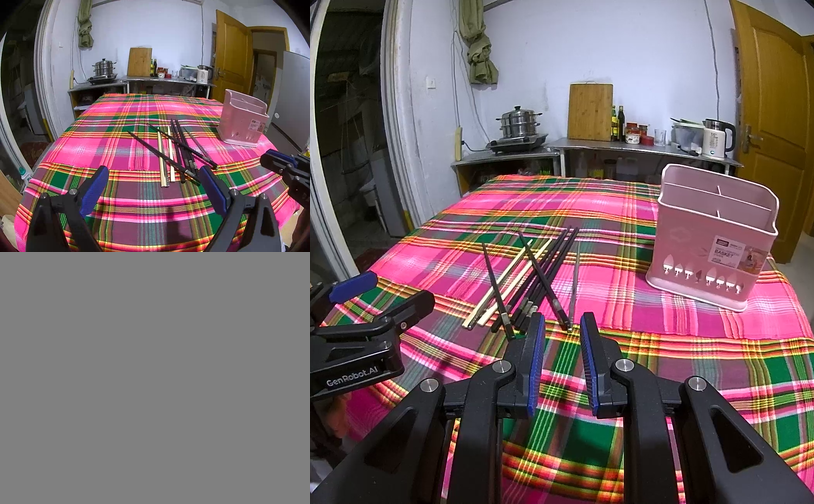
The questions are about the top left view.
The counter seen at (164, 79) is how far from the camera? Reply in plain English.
In this image, the depth of the counter seen at (164, 79) is roughly 1.3 meters.
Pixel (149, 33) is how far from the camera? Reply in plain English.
In this image, the depth of pixel (149, 33) is roughly 1.2 meters.
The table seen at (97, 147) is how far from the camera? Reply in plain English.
In this image, the depth of the table seen at (97, 147) is roughly 0.3 meters.
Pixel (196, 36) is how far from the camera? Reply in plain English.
In this image, the depth of pixel (196, 36) is roughly 1.3 meters.
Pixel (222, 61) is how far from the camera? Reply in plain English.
In this image, the depth of pixel (222, 61) is roughly 1.2 meters.
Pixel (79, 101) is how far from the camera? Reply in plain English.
In this image, the depth of pixel (79, 101) is roughly 1.3 meters.
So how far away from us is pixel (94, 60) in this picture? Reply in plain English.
The estimated depth of pixel (94, 60) from the camera is 1.4 meters.
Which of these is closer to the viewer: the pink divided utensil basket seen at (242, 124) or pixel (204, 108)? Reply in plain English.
Comparing how far the pink divided utensil basket seen at (242, 124) and pixel (204, 108) are from the camera, the nearer is the pink divided utensil basket seen at (242, 124).
